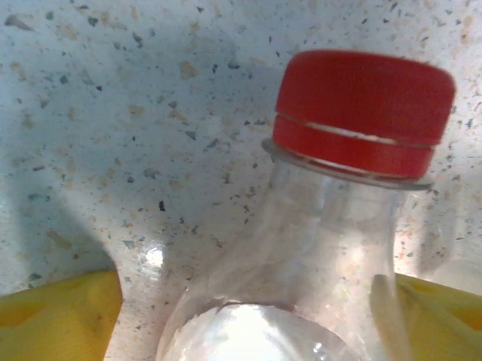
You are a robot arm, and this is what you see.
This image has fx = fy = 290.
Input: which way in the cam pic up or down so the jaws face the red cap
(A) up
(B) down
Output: (A) up
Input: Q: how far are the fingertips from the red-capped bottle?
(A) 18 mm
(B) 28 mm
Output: (A) 18 mm
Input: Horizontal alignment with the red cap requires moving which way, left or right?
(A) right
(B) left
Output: (A) right
